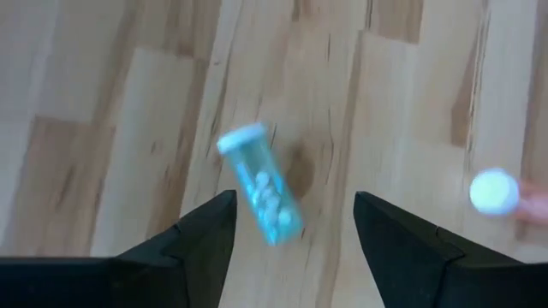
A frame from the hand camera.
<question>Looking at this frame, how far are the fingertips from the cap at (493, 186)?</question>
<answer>Approx. 14 cm.</answer>
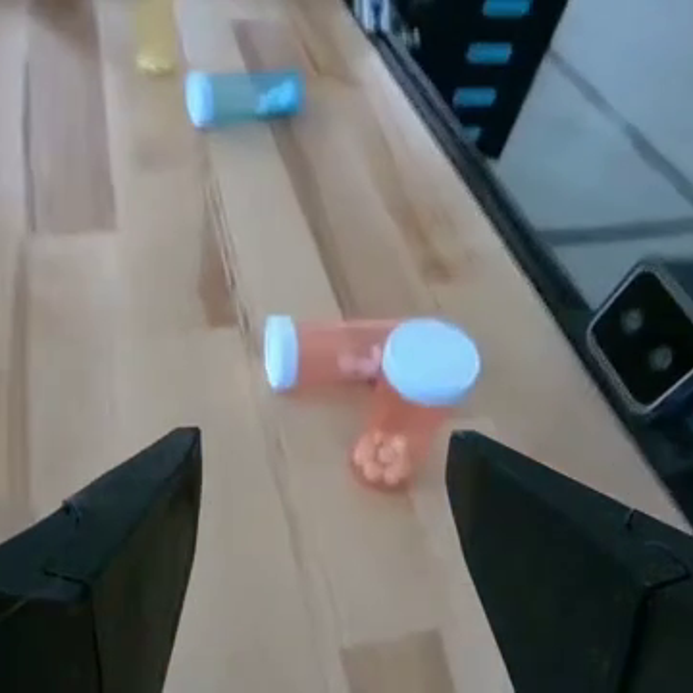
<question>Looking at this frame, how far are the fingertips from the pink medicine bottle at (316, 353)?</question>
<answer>Approx. 12 cm.</answer>
